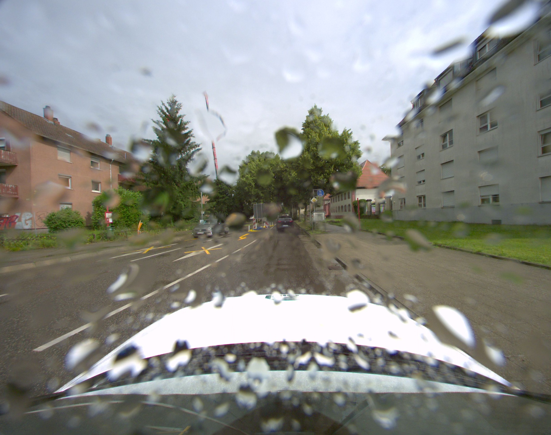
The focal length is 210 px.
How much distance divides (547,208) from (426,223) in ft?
20.7

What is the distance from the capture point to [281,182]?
51.4 m

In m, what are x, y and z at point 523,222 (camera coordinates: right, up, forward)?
(15.50, -0.37, 13.10)

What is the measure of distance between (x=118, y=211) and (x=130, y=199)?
1648mm

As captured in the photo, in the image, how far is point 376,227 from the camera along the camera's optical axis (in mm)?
16827

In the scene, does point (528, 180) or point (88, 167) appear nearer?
point (528, 180)

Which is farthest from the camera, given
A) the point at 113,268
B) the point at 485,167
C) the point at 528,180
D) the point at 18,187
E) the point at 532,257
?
the point at 18,187

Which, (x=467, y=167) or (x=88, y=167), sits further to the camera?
(x=88, y=167)

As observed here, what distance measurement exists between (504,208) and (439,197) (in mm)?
6091

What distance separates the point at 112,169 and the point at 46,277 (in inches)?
1060

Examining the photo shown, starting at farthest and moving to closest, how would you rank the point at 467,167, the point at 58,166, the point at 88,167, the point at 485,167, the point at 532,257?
1. the point at 88,167
2. the point at 58,166
3. the point at 467,167
4. the point at 485,167
5. the point at 532,257

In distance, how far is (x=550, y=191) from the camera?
1179cm

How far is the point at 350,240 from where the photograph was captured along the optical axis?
11388mm

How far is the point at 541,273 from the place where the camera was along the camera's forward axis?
442 centimetres

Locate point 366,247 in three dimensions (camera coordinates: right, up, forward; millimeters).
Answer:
(3664, -1304, 8673)

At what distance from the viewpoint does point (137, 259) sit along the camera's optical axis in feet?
24.3

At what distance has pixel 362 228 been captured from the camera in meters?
17.0

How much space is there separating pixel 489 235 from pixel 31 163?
3288 centimetres

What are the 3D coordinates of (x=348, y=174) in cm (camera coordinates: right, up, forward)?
(574, 340, 1699)

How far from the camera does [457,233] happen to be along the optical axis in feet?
34.4

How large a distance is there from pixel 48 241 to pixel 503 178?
28.6 metres

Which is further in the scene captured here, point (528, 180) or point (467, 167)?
point (467, 167)

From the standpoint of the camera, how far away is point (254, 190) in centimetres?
3840
